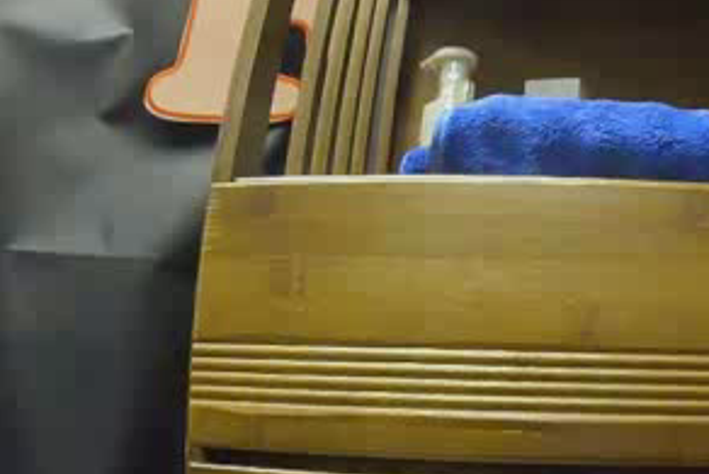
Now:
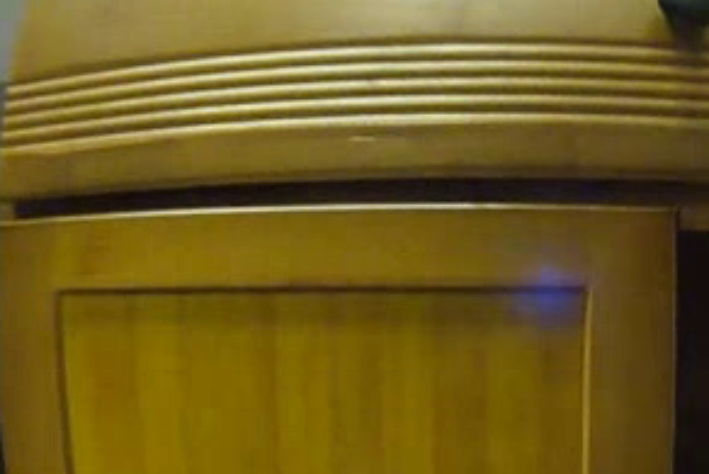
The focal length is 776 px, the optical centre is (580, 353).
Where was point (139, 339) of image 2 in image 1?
out of view
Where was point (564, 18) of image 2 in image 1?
[672, 331]
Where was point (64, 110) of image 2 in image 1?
[252, 375]
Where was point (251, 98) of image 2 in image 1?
[416, 388]
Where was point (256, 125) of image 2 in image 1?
[422, 412]
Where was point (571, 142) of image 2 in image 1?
[678, 436]
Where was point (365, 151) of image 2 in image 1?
[514, 441]
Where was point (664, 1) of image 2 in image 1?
out of view
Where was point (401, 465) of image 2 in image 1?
out of view
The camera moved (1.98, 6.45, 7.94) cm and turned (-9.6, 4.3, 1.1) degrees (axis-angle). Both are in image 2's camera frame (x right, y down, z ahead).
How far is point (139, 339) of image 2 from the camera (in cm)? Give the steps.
Match in image 1: out of view, so can't triangulate
Depth: about 24.7 cm
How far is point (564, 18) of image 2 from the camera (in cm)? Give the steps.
Match in image 1: (672, 331)
Lens distortion: too large to triangulate
Depth: about 24.8 cm
